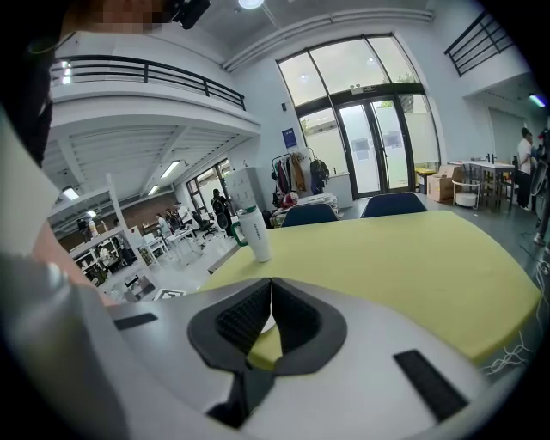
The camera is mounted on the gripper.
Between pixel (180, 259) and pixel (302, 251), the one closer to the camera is pixel (302, 251).
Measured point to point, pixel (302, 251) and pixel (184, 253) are 4.56 meters apart.
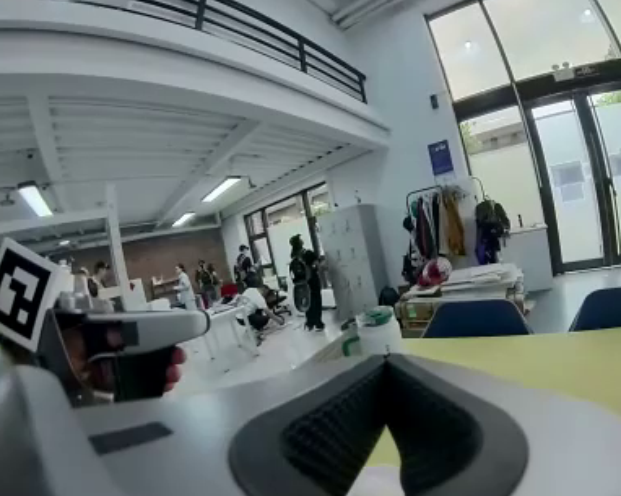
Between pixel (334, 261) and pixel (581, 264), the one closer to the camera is pixel (581, 264).
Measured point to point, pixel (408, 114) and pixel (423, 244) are 1.95 meters apart.
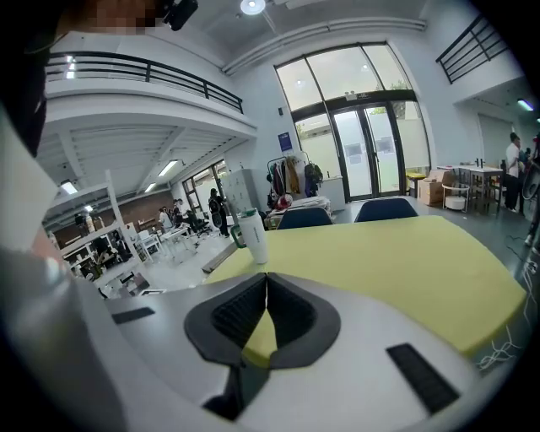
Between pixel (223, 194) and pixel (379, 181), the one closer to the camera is pixel (379, 181).
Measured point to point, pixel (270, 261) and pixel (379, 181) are 3.53 meters apart.
